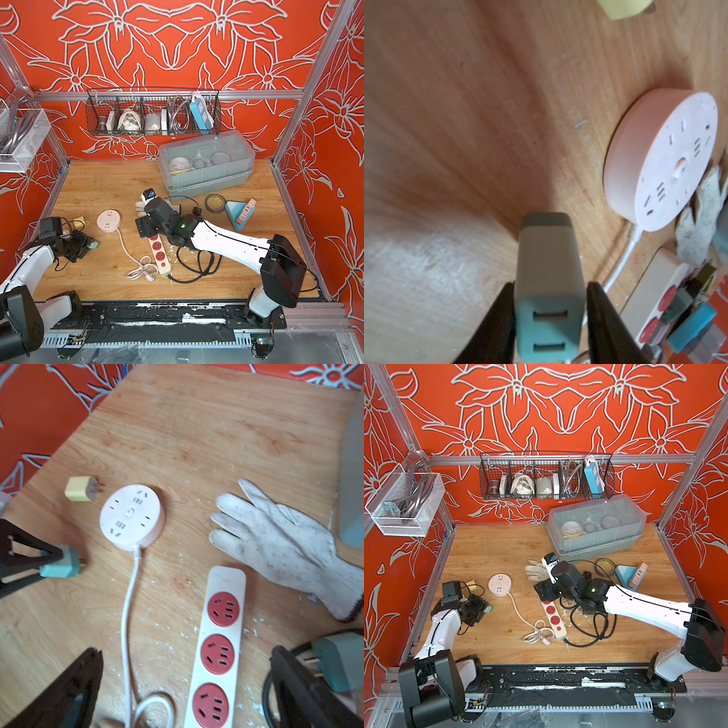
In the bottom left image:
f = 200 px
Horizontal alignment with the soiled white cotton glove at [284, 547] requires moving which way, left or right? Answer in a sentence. Compared with the jaws, the soiled white cotton glove at [284, 547] is off to the right.
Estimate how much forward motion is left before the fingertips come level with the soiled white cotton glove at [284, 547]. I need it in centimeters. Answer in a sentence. Moving straight along its axis, the tool tip reaches the level of the soiled white cotton glove at [284, 547] after 17.1 centimeters.
